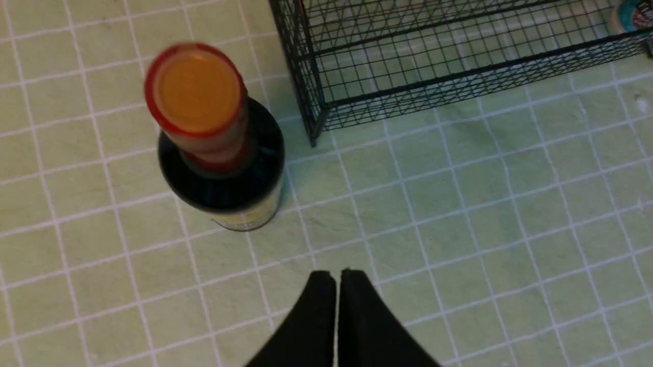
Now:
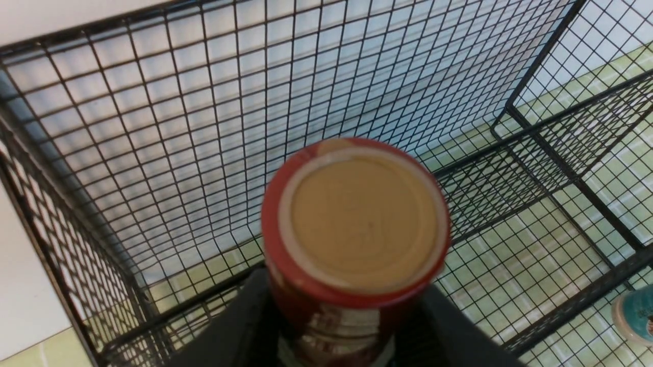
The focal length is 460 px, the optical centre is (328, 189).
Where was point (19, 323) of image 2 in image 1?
out of view
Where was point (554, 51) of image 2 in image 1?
out of view
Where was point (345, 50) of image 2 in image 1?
out of view
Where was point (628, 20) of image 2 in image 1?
out of view
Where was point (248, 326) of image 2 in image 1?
on the gripper
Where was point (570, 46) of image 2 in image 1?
out of view
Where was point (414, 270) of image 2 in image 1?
on the gripper
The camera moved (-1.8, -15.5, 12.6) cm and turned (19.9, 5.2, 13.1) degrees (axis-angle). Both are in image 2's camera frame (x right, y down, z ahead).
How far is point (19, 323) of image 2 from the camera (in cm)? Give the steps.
Same point in image 1: out of view, so can't triangulate
Depth ~ 28.5 cm
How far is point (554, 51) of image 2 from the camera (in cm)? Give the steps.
Same point in image 1: out of view, so can't triangulate
Depth ~ 39.2 cm
